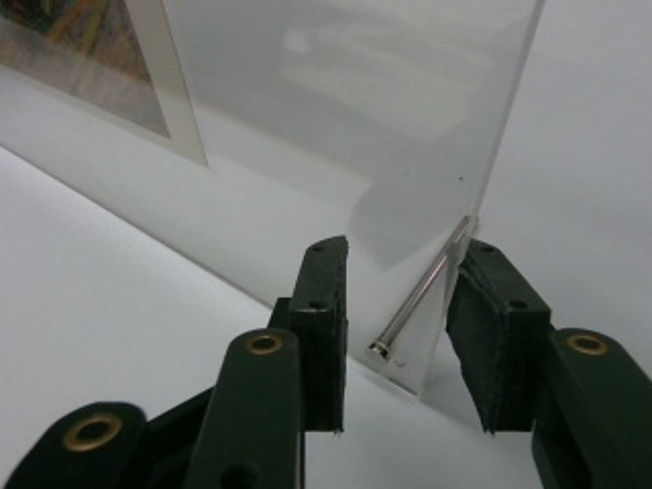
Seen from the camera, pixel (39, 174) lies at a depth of 0.214 meters.
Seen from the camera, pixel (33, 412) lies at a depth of 0.150 meters.
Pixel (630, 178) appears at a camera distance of 0.164 meters.
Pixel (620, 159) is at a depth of 0.170 meters.
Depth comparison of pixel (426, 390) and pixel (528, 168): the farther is pixel (528, 168).
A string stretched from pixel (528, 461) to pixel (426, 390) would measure 0.034 meters.
